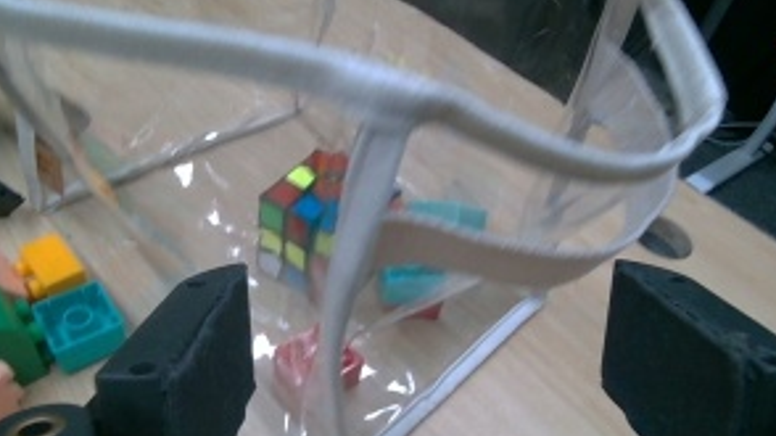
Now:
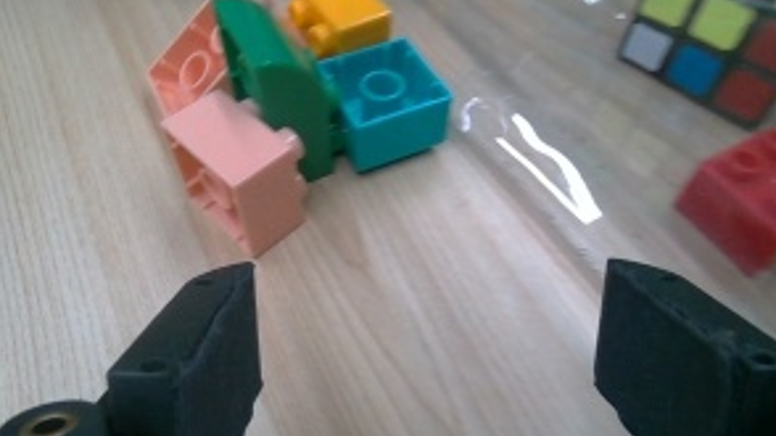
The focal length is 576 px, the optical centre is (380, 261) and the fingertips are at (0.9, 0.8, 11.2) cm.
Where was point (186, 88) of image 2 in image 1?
out of view
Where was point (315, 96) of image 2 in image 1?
[22, 338]
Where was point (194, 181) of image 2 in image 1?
out of view
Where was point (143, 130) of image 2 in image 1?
out of view
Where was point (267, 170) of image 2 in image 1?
out of view
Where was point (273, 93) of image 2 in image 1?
out of view
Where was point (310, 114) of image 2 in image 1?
[19, 348]
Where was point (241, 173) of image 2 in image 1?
out of view
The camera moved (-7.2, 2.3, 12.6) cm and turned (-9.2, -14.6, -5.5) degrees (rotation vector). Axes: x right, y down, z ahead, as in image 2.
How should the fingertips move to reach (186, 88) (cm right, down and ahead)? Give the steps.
Match in image 1: out of view, so can't triangulate
Depth by eye ≈ 18.7 cm
Right of the camera = (x − centre x) × depth / focal length = (186 − 380) × 18.7 / 576 = -6.3 cm
Down from the camera = (y − centre y) × depth / focal length = (88 − 261) × 18.7 / 576 = -5.6 cm
Offset = (right, down, depth) − fingertips = (-6.3, -5.6, 18.7) − (0.9, 0.8, 11.2) = (-7.2, -6.4, 7.5) cm
Is that point where the fingertips would close? no
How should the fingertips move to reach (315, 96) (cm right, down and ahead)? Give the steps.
Match in image 1: (22, 338)
Lens distortion: small
Without the rotation = (22, 338) rotated by (9.2, 14.6, 5.5) degrees = (201, 217)
Shift in y = 217 − 96 = 121 px
Pixels from centre = 217 − 261 = -44 px
Depth = (focal length × move down − pixels from centre × move ahead) / shift = (576 × 2.3 − (-44) × 12.6) / 121 = (1324.8 − (-554.4)) / 121 = 1879.2 / 121 = 15.5 cm
Right of the camera = (x − centre x) × depth / focal length = (315 − 380) × 15.5 / 576 = -1.7 cm
Down from the camera = (y − centre y) × depth / focal length = (96 − 261) × 15.5 / 576 = -4.4 cm
Offset = (right, down, depth) − fingertips = (-1.7, -4.4, 15.5) − (0.9, 0.8, 11.2) = (-2.6, -5.2, 4.3) cm
Is that point where the fingertips would close? no
